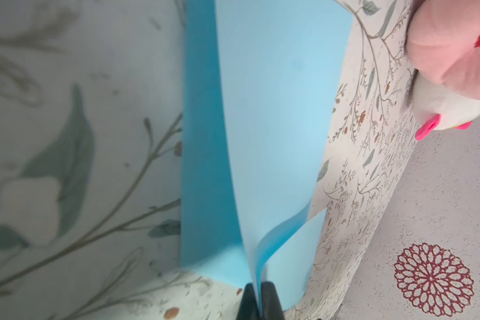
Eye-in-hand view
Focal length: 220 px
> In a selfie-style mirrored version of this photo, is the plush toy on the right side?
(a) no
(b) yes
a
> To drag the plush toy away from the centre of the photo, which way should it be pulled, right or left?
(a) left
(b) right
b
